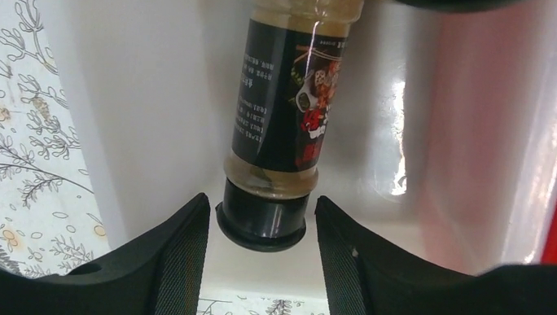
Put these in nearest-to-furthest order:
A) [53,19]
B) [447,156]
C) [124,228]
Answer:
[53,19] → [124,228] → [447,156]

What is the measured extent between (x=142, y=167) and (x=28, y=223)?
17.4cm

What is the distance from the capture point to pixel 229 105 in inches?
6.51

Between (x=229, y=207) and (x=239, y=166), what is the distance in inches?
0.82

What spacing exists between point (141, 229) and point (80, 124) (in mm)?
39

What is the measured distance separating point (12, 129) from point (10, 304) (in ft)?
0.686

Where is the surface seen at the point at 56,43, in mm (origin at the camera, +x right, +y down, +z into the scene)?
(-55, -28, 85)

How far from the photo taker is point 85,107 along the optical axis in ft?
0.297

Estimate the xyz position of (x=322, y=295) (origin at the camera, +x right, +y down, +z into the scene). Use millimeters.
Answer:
(26, 81, 205)

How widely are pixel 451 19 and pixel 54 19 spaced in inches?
4.95

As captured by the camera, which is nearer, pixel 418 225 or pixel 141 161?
pixel 141 161

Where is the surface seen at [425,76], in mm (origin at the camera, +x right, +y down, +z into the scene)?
(60, -33, 145)

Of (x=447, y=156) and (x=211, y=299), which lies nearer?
(x=447, y=156)

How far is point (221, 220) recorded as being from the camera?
0.496ft

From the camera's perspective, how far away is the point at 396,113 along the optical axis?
15.4 centimetres

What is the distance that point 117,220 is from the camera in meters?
0.104

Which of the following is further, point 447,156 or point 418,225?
point 418,225

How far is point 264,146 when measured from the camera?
0.421 feet

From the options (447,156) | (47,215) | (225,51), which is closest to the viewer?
(447,156)

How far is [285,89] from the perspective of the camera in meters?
0.119

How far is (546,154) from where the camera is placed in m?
0.075

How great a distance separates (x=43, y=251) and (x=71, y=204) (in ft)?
0.182

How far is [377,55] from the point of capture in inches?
5.71
